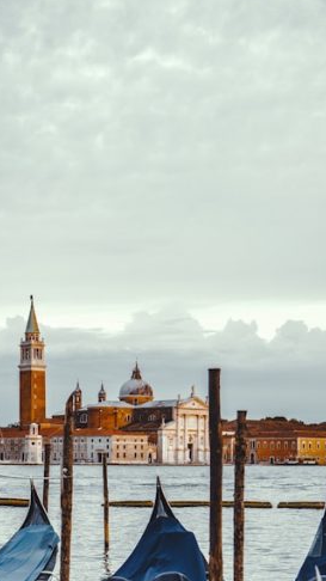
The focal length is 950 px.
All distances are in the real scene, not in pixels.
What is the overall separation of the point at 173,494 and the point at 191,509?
1978 cm

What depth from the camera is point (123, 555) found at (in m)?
22.2

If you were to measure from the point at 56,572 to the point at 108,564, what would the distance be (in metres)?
1.79

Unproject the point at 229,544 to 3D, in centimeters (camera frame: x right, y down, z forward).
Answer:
(180, 681, 2485)

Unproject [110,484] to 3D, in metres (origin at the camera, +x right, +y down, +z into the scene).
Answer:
(-4.22, 15.66, 75.00)

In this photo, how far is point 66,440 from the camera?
14145 mm

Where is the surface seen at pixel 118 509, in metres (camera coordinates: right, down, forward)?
(-1.90, 9.48, 40.10)

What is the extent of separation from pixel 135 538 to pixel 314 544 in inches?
713

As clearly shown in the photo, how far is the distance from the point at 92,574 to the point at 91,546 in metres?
5.75

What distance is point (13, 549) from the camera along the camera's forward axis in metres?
12.6

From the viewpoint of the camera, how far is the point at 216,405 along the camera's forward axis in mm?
8345

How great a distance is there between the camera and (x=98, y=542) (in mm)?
25581

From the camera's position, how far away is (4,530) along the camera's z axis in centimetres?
3036

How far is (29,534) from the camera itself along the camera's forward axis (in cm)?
1290

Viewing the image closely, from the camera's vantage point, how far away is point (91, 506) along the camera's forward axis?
147ft

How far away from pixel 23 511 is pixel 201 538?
51.1 ft

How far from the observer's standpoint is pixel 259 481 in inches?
3064

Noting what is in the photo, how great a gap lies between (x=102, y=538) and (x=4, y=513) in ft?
43.7
